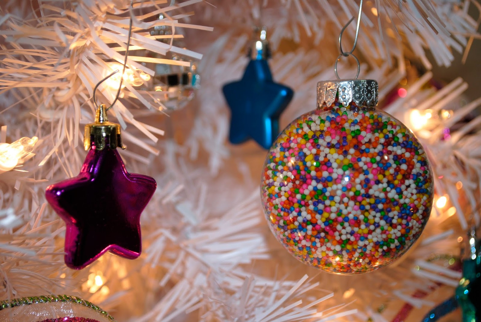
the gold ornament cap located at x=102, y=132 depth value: 8.4 inches.
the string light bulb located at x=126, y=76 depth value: 9.1 inches.
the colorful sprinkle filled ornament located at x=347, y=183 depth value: 8.5 inches.
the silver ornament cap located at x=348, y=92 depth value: 9.0 inches.
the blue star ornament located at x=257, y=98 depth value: 12.5 inches.
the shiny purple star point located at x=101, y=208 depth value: 8.4 inches.
